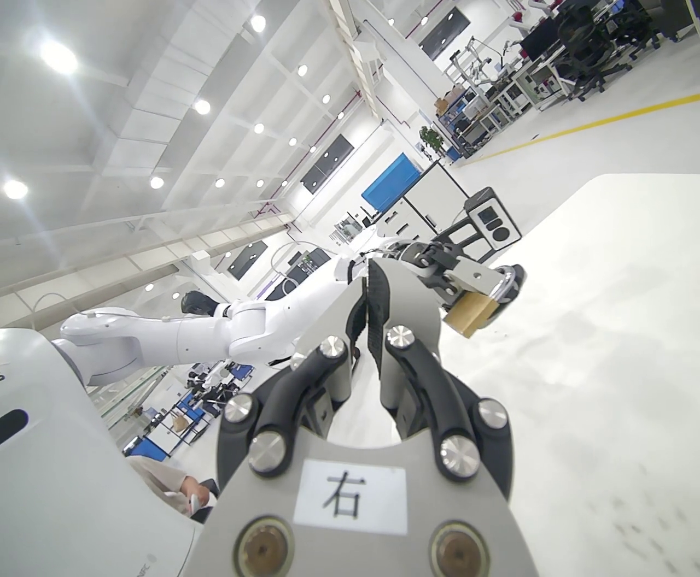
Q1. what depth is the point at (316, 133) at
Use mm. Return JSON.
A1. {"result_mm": 6433}

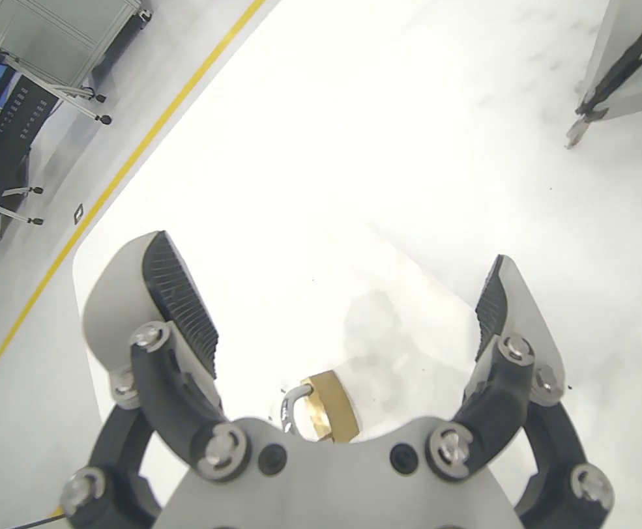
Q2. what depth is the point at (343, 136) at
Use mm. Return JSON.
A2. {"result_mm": 257}

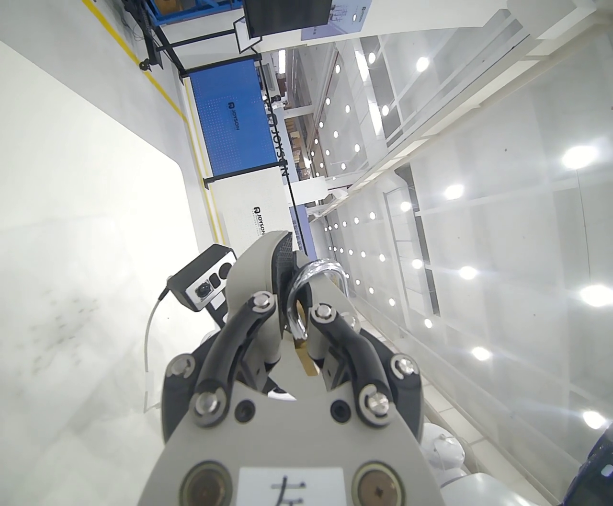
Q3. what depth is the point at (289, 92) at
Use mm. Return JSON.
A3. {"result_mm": 7043}

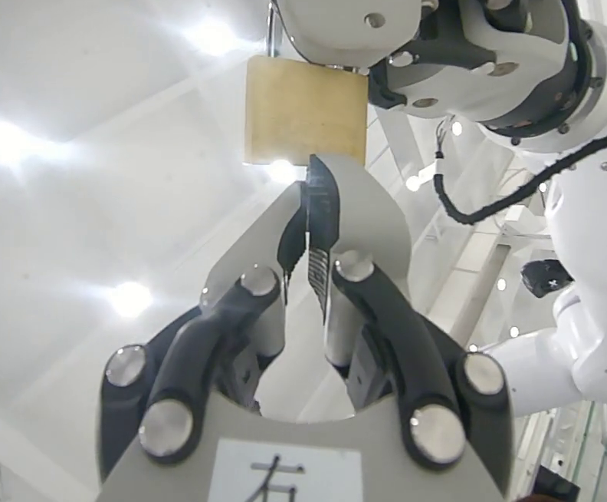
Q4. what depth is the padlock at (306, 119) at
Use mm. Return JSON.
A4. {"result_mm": 136}

